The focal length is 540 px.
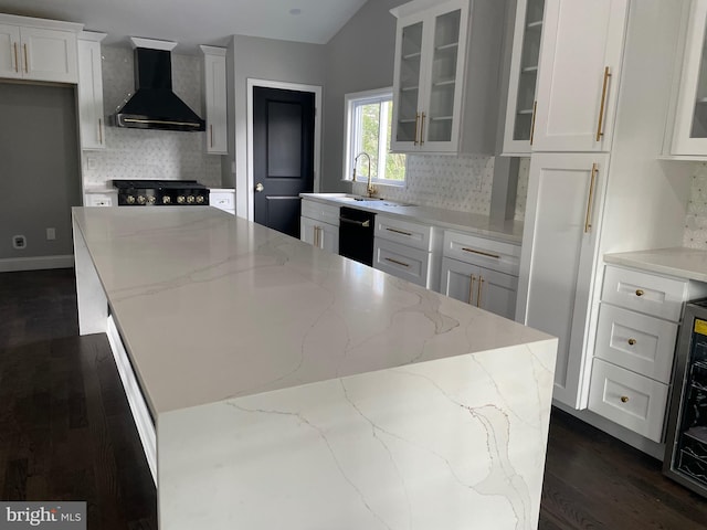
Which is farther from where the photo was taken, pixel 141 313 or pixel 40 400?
pixel 40 400

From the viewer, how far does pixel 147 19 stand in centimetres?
512

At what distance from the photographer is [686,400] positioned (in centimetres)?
217

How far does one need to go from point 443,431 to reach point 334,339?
31 cm

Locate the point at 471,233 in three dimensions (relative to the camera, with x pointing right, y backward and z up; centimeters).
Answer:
(71, -323, 19)

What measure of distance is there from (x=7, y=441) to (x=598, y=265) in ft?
9.13

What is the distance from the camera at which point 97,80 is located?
17.3ft

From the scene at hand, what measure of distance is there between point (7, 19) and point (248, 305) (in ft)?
15.8

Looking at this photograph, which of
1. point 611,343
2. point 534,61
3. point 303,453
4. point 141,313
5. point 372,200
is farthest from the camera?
point 372,200

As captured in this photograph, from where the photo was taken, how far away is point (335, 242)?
4.73 metres

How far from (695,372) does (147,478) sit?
7.31 ft

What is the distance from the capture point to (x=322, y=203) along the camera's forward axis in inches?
196

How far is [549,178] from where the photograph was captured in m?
2.64

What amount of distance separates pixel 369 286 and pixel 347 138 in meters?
4.16

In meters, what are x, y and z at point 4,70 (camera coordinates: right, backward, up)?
(-3.09, -4.76, 1.73)

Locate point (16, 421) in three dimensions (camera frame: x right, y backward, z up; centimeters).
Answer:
(-163, -259, -75)

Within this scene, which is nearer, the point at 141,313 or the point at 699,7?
the point at 141,313

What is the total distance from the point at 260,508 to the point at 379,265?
3161mm

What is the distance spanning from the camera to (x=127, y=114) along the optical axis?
527 cm

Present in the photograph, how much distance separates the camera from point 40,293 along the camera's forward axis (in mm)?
4801

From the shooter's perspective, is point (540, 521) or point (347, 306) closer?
point (347, 306)

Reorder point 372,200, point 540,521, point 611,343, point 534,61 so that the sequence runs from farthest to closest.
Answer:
point 372,200 > point 534,61 > point 611,343 > point 540,521

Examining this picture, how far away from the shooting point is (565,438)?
8.45 ft
